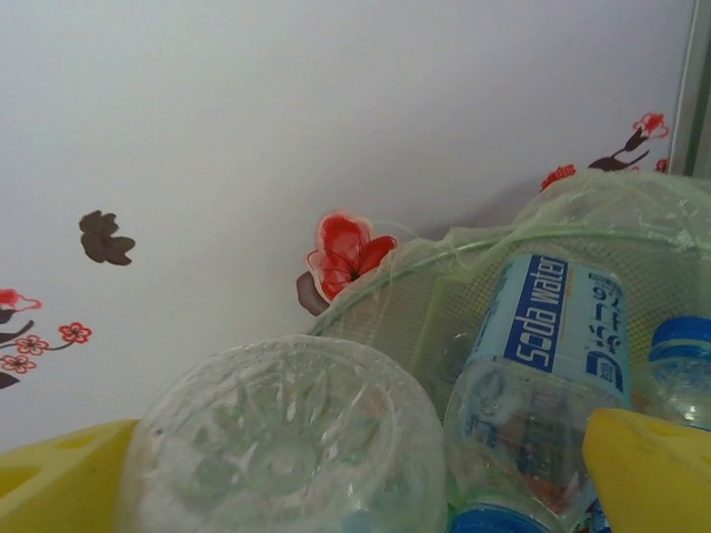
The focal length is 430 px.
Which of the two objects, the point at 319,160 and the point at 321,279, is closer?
the point at 319,160

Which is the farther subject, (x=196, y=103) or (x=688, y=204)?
(x=196, y=103)

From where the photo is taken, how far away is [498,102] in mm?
284

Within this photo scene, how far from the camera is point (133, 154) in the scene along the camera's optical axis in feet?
0.839

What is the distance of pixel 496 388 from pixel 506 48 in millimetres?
220

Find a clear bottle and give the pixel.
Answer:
[283, 444]

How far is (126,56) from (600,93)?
0.979ft

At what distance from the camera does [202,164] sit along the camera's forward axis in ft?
0.877

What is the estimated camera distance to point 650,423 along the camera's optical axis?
8.1 centimetres

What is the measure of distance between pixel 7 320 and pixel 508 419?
338mm

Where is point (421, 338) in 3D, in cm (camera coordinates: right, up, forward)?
(3.5, -4.0, 24.3)

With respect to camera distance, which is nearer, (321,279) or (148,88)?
(148,88)

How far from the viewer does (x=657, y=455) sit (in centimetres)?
7.1

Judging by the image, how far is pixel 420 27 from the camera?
248 mm

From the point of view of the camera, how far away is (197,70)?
0.237m

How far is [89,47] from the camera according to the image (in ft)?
0.724

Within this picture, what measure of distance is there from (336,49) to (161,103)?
104 mm

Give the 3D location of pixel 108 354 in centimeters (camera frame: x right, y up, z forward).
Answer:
(-19.5, -6.8, 33.5)
